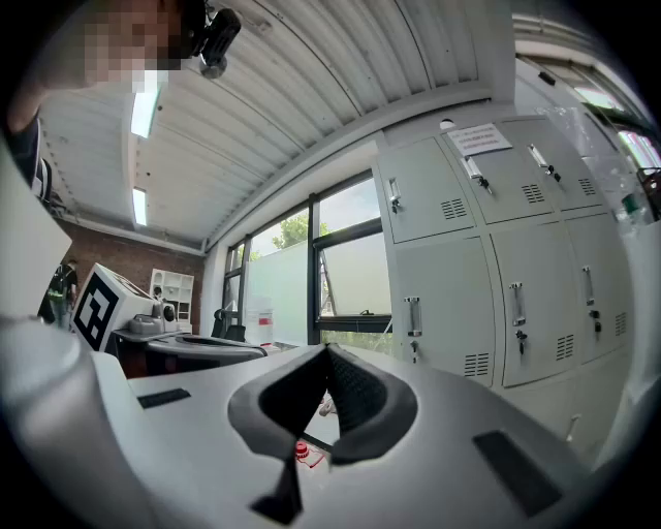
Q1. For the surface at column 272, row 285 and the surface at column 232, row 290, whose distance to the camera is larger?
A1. The surface at column 232, row 290.

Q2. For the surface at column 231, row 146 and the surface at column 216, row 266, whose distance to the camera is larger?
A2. The surface at column 216, row 266.

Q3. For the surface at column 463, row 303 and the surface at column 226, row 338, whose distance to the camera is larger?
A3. The surface at column 226, row 338.

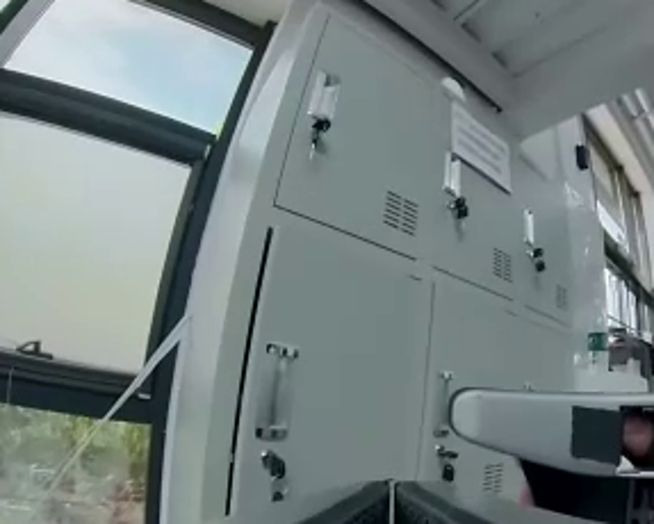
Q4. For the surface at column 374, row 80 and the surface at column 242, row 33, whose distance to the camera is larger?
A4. The surface at column 242, row 33.

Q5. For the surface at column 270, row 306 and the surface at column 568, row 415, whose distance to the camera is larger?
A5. The surface at column 270, row 306.

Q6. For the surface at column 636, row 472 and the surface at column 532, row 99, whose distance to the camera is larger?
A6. The surface at column 532, row 99.

